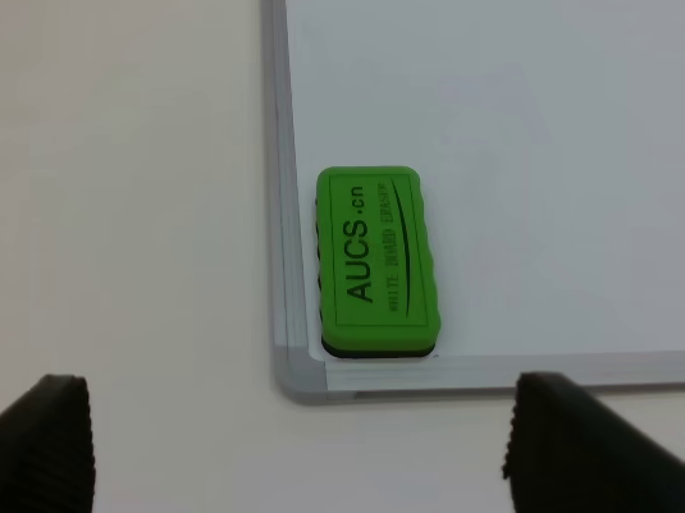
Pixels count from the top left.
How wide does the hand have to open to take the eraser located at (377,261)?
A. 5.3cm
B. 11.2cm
A. 5.3cm
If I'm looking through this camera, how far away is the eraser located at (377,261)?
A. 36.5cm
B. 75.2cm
A. 36.5cm
